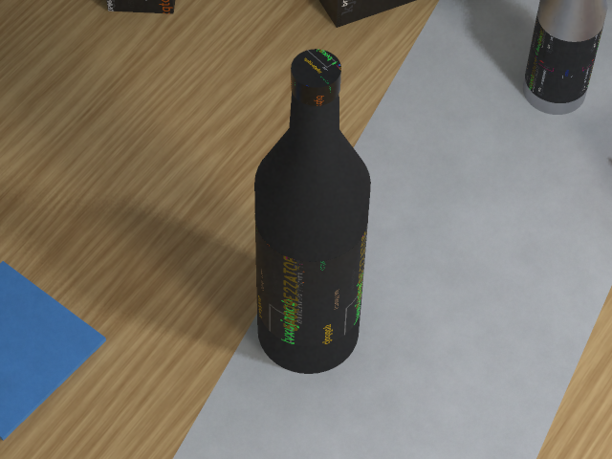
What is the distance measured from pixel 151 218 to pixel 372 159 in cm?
18.5

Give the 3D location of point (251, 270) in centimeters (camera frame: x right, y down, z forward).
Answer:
(-4.2, 3.1, 121.1)

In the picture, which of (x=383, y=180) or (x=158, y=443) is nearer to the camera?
(x=158, y=443)

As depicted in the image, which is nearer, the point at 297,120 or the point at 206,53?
the point at 297,120

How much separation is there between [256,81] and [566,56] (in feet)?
0.85

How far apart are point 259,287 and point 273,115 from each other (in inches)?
9.21

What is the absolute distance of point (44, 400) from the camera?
1144mm

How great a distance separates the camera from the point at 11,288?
1193 millimetres

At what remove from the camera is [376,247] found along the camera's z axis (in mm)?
1224

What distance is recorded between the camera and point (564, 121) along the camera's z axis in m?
1.30

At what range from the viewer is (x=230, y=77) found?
1319 mm

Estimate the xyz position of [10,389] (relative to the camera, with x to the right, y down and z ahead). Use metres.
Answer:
(-0.214, 0.116, 1.144)

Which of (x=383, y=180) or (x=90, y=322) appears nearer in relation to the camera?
(x=90, y=322)

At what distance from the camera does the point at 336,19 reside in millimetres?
1345

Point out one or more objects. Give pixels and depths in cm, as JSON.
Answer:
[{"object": "bottle", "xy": [311, 228], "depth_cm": 100.5}]

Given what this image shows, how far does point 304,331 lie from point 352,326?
0.04 metres

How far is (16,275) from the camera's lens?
119.9cm

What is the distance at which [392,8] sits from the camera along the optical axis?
4.477ft
